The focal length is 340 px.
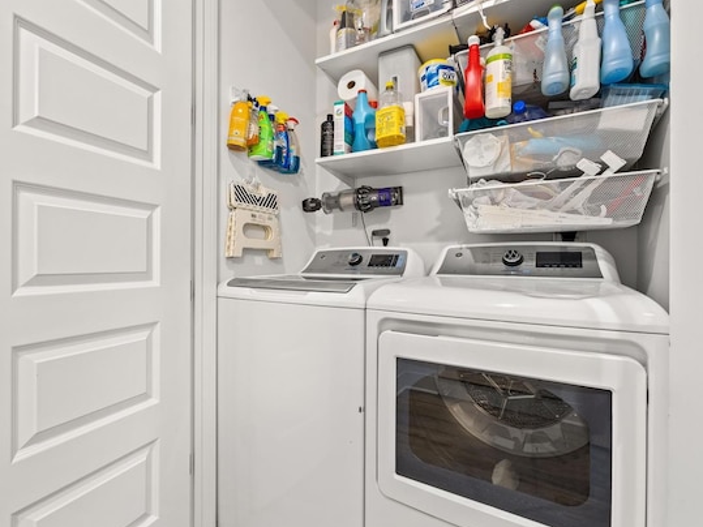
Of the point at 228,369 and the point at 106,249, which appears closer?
the point at 106,249

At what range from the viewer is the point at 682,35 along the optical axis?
704 millimetres

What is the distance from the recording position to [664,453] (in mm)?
675

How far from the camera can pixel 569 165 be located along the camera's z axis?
109cm

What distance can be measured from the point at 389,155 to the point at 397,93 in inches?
10.7

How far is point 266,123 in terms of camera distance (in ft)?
4.99

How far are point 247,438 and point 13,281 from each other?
85 cm

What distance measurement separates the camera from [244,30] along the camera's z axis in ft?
5.04

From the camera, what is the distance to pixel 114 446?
1.03 m

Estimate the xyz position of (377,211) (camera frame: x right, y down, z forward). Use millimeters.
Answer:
(141, -283, 1871)

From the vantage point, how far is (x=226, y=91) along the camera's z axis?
143 cm

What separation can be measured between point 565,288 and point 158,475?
4.69 feet

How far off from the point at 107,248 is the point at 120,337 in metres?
0.28

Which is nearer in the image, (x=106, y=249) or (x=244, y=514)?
(x=106, y=249)

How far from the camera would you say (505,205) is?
1.19 meters

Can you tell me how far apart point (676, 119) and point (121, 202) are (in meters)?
1.43

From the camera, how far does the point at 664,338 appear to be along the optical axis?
2.21 feet

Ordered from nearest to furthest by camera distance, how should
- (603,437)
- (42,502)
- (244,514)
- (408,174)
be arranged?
(603,437), (42,502), (244,514), (408,174)

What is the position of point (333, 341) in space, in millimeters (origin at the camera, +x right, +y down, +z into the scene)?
(-56, 234, 1022)

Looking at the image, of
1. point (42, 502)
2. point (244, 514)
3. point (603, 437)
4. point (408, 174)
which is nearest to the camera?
point (603, 437)

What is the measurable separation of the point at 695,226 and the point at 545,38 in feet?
2.76

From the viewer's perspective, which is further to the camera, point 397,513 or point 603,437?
point 397,513

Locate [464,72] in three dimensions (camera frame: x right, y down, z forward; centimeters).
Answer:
(42, -72, 129)
